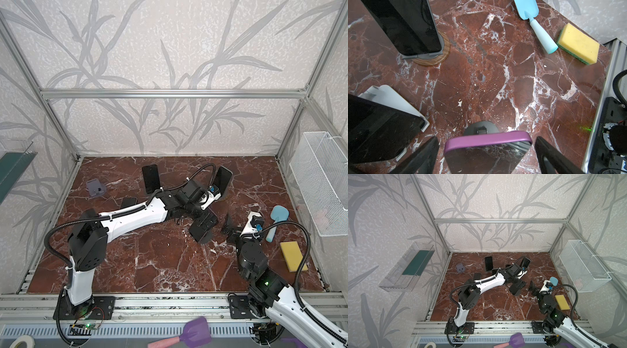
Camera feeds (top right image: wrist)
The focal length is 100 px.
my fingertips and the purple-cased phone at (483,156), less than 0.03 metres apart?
Yes
